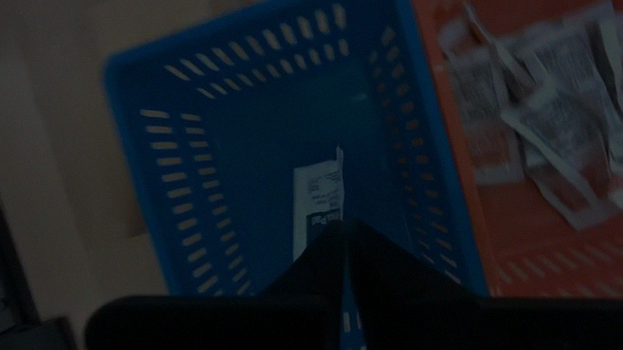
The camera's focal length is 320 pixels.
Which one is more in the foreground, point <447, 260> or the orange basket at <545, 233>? Point <447, 260>.
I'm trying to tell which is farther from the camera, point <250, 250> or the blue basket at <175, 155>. Point <250, 250>.
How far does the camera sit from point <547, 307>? 3.4 centimetres.
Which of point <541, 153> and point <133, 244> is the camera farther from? Point <133, 244>.
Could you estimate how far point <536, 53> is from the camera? 13.6 centimetres.
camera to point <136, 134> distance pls 12.1 centimetres.
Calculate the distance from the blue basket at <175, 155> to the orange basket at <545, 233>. 18.0 centimetres.
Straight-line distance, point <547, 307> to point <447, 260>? 9.6 centimetres.
